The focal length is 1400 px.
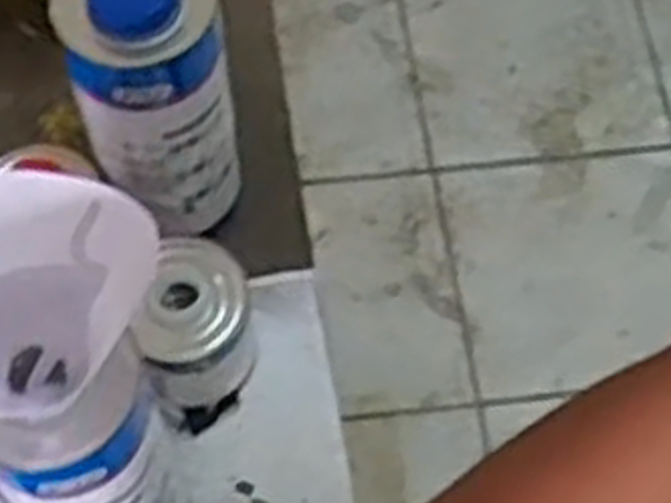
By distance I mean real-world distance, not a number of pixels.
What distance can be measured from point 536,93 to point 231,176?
0.976 m

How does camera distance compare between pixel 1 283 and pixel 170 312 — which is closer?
pixel 1 283

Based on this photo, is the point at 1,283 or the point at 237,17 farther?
the point at 237,17

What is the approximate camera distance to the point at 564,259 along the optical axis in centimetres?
161.8

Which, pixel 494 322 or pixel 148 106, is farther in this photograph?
pixel 494 322

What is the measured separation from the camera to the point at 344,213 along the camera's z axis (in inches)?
65.36

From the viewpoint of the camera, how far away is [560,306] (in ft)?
5.206

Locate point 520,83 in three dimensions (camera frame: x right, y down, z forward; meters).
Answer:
(0.229, -0.208, 1.748)

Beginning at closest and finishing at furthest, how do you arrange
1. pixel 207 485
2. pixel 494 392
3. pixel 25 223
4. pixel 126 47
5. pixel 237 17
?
pixel 25 223 → pixel 126 47 → pixel 207 485 → pixel 237 17 → pixel 494 392

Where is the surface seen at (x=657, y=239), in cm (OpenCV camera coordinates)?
(37.3, -1.4, 164.5)

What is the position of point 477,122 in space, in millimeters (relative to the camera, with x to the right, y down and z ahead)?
(173, -157, 1710)

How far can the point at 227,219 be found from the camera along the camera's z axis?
0.848m

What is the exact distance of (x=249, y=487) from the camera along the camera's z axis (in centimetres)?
77.5

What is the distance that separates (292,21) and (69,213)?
1.228 meters

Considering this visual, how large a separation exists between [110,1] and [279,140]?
0.746 ft

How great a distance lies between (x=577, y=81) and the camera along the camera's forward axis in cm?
176.0

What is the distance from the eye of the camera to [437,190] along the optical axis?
166.8 centimetres

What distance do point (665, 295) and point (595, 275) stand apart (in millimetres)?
80

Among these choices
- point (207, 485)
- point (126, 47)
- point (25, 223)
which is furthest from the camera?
point (207, 485)

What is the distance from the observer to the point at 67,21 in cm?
68.6

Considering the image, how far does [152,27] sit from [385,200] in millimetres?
993

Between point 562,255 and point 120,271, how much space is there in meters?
1.114

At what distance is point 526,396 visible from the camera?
1522mm
